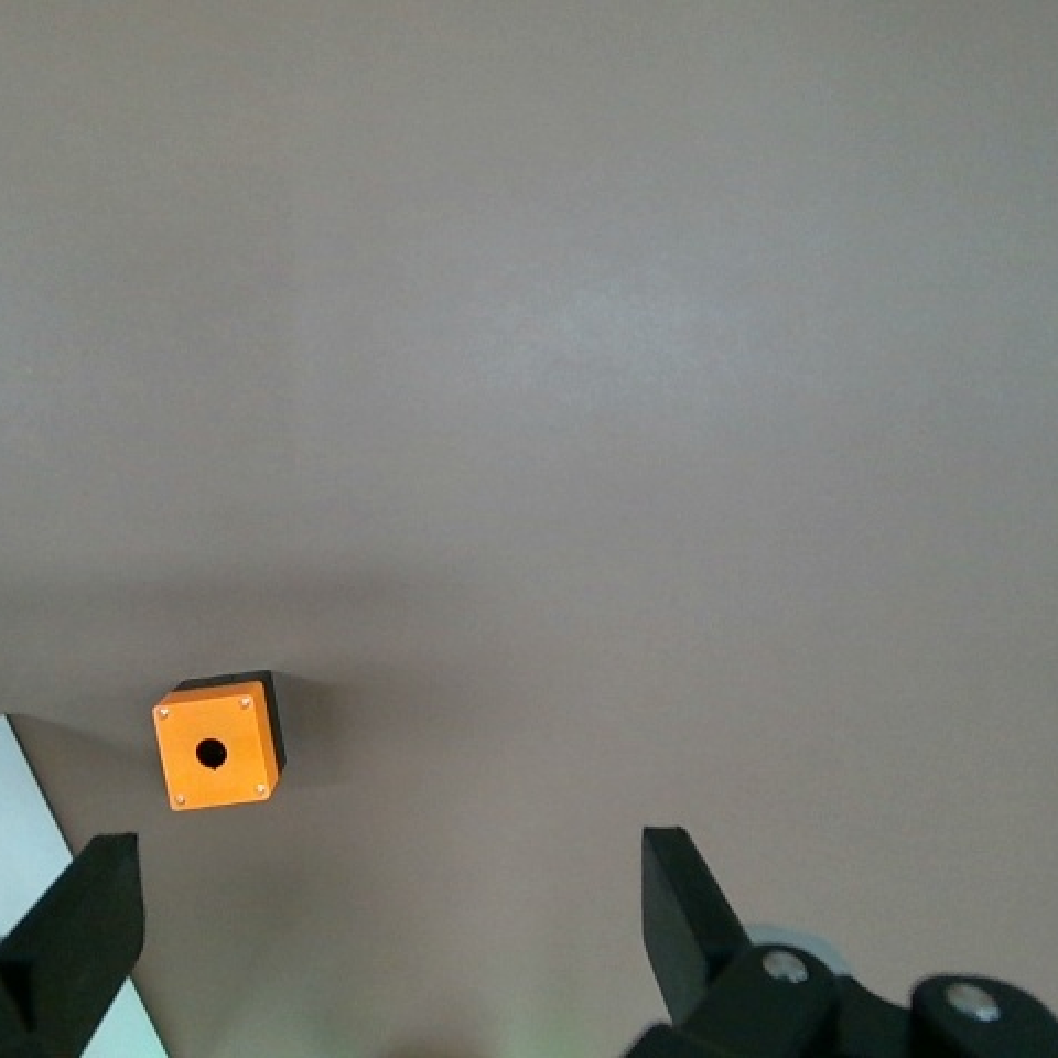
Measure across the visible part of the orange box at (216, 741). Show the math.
Physical size: about 8.1 cm
Opposite edges: (160, 750), (278, 732)
Apparent size = sqrt((278 - 160)^2 + (750 - 732)^2) = 119 px
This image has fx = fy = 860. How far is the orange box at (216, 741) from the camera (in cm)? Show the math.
Depth = focal length * physical size / apparent size = 860 * 8.1 / 119 = 58.5 cm
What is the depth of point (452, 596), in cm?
64.2
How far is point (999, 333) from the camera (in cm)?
60.9
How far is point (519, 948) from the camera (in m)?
0.678
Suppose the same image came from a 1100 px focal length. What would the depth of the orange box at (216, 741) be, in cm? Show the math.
Depth = focal length * physical size / apparent size = 1100 * 8.1 / 119 = 74.9 cm
